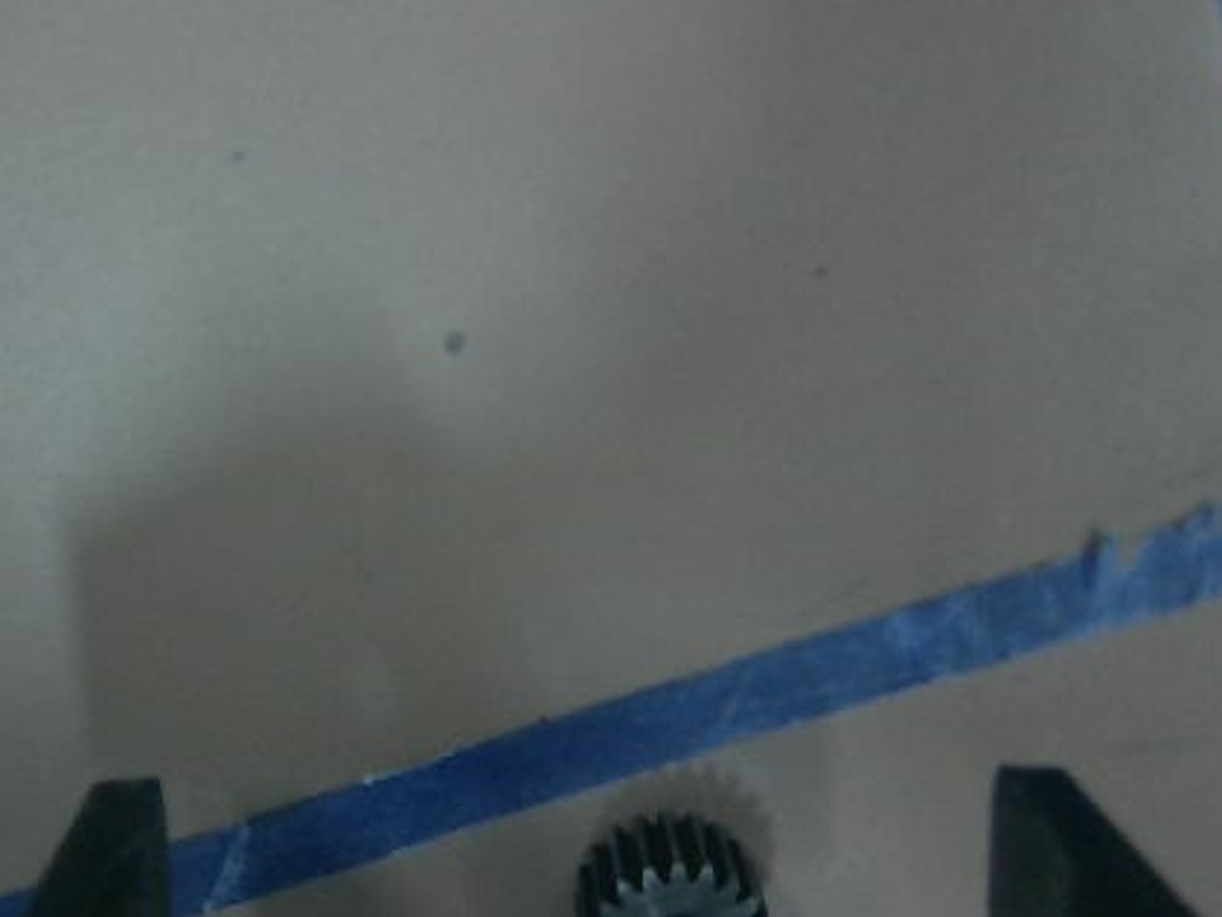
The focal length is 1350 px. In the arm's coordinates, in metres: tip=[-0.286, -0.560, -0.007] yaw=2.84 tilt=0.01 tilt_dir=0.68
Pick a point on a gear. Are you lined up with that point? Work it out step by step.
Gear: pixel (667, 903)
Where the gripper would land: (569, 803)
Error right in the image ≈ 0.010 m
Error up in the image ≈ -0.008 m
Image right, in the arm's axes = (cos(yaw), sin(yaw)) = (cos(2.84), sin(2.84)) = (-0.955, 0.297)
Image up, in the arm's axes = (-sin(yaw), cos(yaw)) = (-0.297, -0.955)
Move = error right · image right + error up · image up = 0.010 · (-0.955, 0.297) + (-0.008) · (-0.297, -0.955) = (-0.007, 0.011) m
New position = tip + move = (-0.286, -0.560) + (-0.007, 0.011) = (-0.293, -0.549) m
Length of the move = √((-0.007)² + 0.011²) = 0.013 m
Lined up (within 0.02 m)? 0.013 < 0.02, so yes
